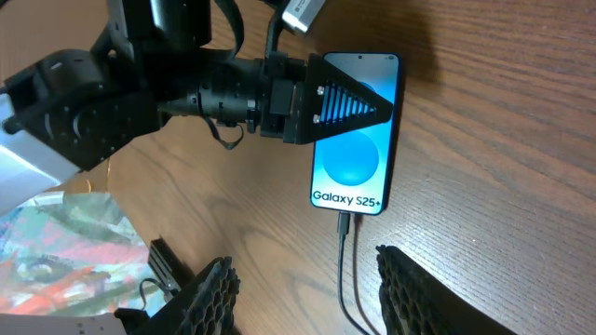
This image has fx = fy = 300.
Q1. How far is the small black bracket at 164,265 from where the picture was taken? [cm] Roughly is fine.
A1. About 59 centimetres from the camera.

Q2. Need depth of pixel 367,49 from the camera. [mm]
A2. Its depth is about 309 millimetres.

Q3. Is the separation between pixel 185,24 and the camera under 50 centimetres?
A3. Yes

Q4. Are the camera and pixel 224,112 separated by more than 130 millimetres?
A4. Yes

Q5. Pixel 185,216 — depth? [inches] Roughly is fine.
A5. The camera is 23 inches from pixel 185,216.

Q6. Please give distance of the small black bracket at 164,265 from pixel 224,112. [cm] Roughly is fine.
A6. Around 47 centimetres.

